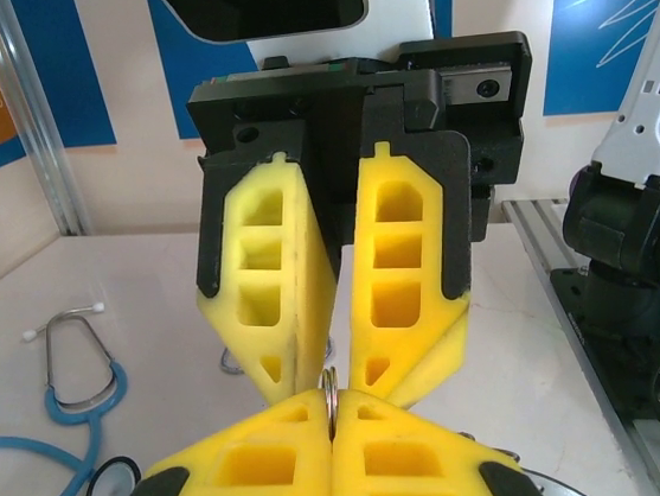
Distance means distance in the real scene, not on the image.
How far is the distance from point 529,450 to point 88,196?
0.771 meters

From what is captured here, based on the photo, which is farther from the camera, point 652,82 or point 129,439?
point 129,439

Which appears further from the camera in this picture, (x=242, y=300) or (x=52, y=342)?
(x=52, y=342)

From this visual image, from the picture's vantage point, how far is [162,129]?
2.388 feet

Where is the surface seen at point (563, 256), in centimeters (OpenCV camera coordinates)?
(27.2, 1.0, 54.2)

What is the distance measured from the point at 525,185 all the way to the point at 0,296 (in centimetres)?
73.7

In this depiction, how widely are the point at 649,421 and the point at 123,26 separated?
767mm

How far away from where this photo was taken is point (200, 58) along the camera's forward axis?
2.201ft

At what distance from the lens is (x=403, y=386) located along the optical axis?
0.098 metres

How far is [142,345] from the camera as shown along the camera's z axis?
1.553 feet

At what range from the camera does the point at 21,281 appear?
62.7 cm

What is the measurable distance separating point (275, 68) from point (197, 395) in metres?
0.332

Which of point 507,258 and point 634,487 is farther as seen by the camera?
point 507,258

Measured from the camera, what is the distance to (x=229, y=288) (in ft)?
0.362

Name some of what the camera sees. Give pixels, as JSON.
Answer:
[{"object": "keyring", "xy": [330, 388]}]

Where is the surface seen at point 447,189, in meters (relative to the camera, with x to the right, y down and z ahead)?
(0.026, -0.013, 0.105)

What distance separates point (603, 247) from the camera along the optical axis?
354 millimetres

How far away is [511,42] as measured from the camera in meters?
0.120
